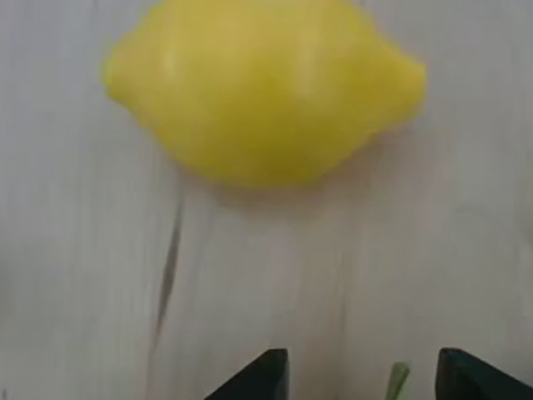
Query: Q: how far are the fingertips from the yellow lemon seen at (265, 81)? A rough figure will do.
Result: Estimated at 2 in.
